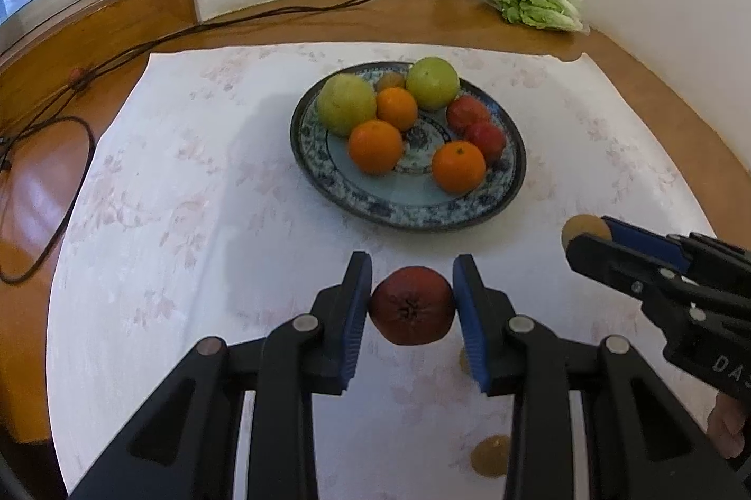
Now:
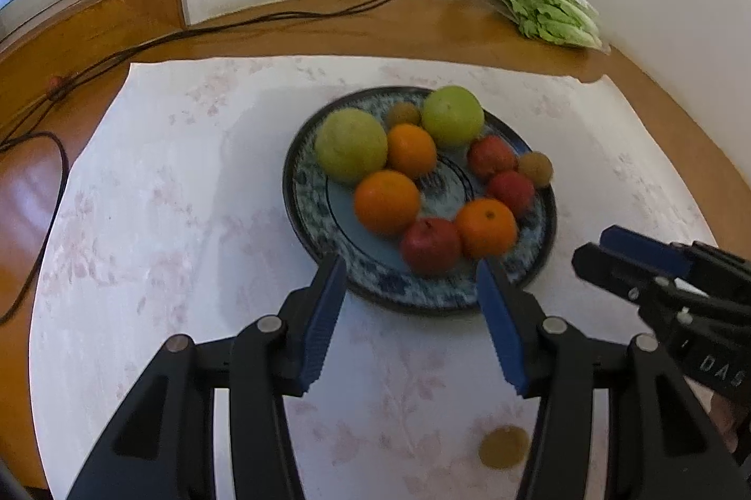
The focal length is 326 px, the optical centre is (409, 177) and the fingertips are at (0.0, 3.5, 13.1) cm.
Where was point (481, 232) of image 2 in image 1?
[453, 165]
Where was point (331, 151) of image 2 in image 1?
[329, 103]
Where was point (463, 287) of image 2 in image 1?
[441, 214]
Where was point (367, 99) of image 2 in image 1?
[360, 72]
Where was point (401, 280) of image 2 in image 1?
[388, 207]
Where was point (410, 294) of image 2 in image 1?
[394, 217]
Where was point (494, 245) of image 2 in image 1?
[465, 177]
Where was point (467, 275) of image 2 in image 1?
[445, 206]
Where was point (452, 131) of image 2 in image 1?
[431, 93]
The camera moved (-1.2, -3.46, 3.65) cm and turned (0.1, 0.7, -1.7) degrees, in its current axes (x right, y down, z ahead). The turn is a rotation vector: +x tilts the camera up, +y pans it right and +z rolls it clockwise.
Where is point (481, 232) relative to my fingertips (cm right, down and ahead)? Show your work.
Same point in image 1: (453, 165)
Lens distortion: small
Corrected for the turn = (453, 165) rotated by (-0.1, -0.7, 1.7) degrees = (449, 167)
Disparity in y = 167 - 232 = -65 px
Pixels from centre = 167 - 177 = -10 px
Depth = (focal length * move down - pixels from centre * move ahead) / disparity = (326 * (-3.46) - (-10) * 3.65) / (-65) = (-1127.96 - (-36.5)) / (-65) = -1091.46 / (-65) = 16.8 cm
Right of the camera = (x - centre x) * depth / focal length = (481 - 409) * 16.8 / 326 = 3.7 cm
Down from the camera = (y - centre y) * depth / focal length = (232 - 177) * 16.8 / 326 = 2.8 cm
From the fingertips = (right, down, depth) - fingertips = (3.7, 2.8, 16.8) - (0.0, 3.5, 13.1) = (3.7, -0.7, 3.7) cm
Would the fingertips close on that exact spot? no
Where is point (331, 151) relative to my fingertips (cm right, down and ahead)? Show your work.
Same point in image 1: (329, 103)
Lens distortion: small
Corrected for the turn = (329, 103) rotated by (-0.1, -0.7, 1.7) degrees = (327, 101)
Disparity in y = 101 - 151 = -50 px
Pixels from centre = 101 - 177 = -76 px
Depth = (focal length * move down - pixels from centre * move ahead) / disparity = (326 * (-3.46) - (-76) * 3.65) / (-50) = (-1127.96 - (-277.4)) / (-50) = -850.56 / (-50) = 17.0 cm
Right of the camera = (x - centre x) * depth / focal length = (331 - 409) * 17.0 / 326 = -4.1 cm
Down from the camera = (y - centre y) * depth / focal length = (151 - 177) * 17.0 / 326 = -1.4 cm
From the fingertips = (right, down, depth) - fingertips = (-4.1, -1.4, 17.0) - (0.0, 3.5, 13.1) = (-4.1, -4.9, 3.9) cm
Would the fingertips close on that exact spot? no
